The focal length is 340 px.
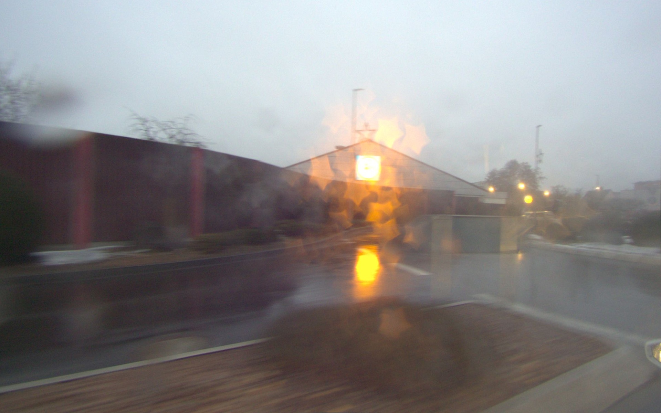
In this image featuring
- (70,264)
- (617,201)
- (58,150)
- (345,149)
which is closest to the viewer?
(70,264)

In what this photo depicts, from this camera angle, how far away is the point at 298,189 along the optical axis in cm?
1844

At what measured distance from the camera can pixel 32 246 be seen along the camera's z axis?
7.07 meters

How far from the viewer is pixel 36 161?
26.8 feet

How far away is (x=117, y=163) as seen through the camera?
924cm

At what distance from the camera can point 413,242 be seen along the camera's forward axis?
11.3 feet

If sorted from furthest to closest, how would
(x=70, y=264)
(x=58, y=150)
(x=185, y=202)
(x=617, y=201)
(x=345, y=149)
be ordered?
(x=345, y=149) → (x=617, y=201) → (x=185, y=202) → (x=58, y=150) → (x=70, y=264)

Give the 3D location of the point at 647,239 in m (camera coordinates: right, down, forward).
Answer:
(10.53, 0.96, 11.34)

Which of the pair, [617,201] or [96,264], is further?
[617,201]

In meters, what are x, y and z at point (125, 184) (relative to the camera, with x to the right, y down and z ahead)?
(-5.78, -0.65, 9.44)

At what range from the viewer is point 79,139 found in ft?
28.5

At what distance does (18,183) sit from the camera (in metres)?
6.85

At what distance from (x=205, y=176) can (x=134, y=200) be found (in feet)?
7.63

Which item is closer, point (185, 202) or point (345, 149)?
point (185, 202)

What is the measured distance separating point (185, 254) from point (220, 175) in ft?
10.8

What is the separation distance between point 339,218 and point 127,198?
469 inches

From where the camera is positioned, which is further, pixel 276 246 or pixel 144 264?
pixel 276 246

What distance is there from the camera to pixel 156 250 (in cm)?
818

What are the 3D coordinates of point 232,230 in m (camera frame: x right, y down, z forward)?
(-3.13, 0.64, 10.56)

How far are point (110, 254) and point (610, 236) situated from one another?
51.1 ft

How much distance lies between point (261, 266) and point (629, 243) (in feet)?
40.0

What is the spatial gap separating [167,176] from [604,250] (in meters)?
13.4

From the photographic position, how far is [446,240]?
3605mm
